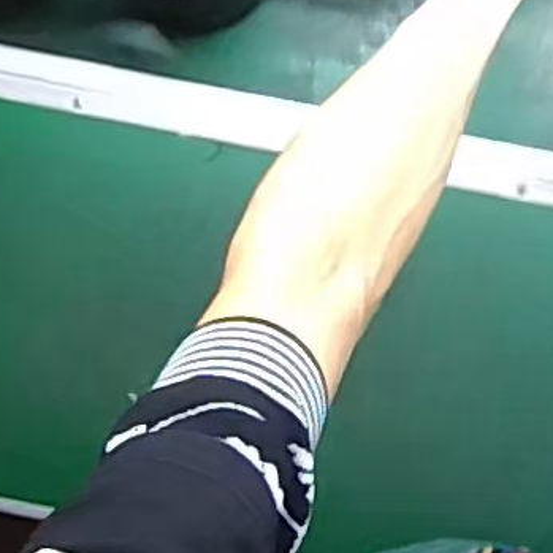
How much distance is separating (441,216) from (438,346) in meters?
0.10

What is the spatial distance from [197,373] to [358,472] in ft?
1.40

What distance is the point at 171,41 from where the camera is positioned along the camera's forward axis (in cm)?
77.4

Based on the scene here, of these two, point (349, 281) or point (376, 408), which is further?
point (376, 408)

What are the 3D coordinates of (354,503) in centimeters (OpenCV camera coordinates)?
(6.3, 18.7, 71.7)

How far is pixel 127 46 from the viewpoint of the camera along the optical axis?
80.2cm

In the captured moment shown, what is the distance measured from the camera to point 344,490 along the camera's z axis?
718 millimetres

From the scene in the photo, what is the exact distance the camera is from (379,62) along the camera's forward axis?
1.475ft

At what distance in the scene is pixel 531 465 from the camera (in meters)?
0.70

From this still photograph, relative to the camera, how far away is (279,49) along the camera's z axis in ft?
2.52

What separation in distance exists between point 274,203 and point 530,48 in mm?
401

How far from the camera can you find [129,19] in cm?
77.7

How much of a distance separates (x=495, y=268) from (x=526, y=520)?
210mm

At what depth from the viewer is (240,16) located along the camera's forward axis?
29.84 inches

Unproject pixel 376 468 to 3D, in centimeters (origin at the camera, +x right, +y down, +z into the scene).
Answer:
(8.2, 15.8, 72.0)

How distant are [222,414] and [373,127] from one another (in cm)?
17.2

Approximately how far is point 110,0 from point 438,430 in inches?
17.11

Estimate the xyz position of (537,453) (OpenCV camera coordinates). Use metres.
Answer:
(0.214, 0.146, 0.698)

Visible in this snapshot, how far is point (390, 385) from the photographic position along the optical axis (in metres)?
0.72
